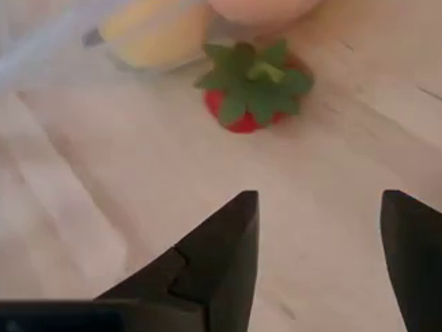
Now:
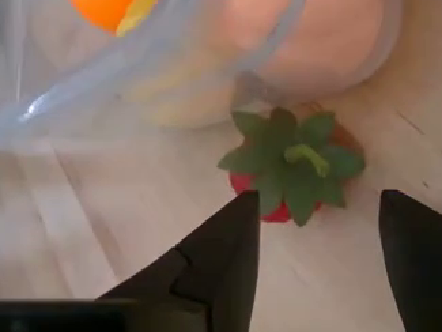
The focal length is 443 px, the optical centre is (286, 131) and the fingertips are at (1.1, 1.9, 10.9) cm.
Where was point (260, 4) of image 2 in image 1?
out of view
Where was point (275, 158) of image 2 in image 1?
[240, 78]
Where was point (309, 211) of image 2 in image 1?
[270, 117]
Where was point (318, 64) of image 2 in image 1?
out of view
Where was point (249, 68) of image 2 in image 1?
[215, 3]
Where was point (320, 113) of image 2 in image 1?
[274, 41]
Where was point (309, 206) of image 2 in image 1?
[269, 112]
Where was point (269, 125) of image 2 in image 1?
[234, 53]
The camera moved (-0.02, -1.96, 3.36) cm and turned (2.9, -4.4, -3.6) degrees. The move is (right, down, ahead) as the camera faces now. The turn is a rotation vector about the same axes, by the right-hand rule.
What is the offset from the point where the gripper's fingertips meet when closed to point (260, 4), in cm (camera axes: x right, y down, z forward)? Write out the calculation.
In image 1: out of view, so can't triangulate
Depth by eye ≈ 10.5 cm
Right of the camera = (x - centre x) * depth / focal length = (260 - 286) * 10.5 / 443 = -0.6 cm
Down from the camera = (y - centre y) * depth / focal length = (4 - 131) * 10.5 / 443 = -3.0 cm
From the fingertips = (right, down, depth) - fingertips = (-0.6, -3.0, 10.5) - (1.1, 1.9, 10.9) = (-1.7, -4.9, -0.4) cm
If I closed now, would that point be between the fingertips? no
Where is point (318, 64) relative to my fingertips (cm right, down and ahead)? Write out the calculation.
In image 1: out of view, so can't triangulate
Depth by eye ≈ 12.0 cm
Right of the camera = (x - centre x) * depth / focal length = (318 - 286) * 12.0 / 443 = 0.9 cm
Down from the camera = (y - centre y) * depth / focal length = (64 - 131) * 12.0 / 443 = -1.8 cm
From the fingertips = (right, down, depth) - fingertips = (0.9, -1.8, 12.0) - (1.1, 1.9, 10.9) = (-0.2, -3.7, 1.1) cm
If I closed now, would that point be between the fingertips? no
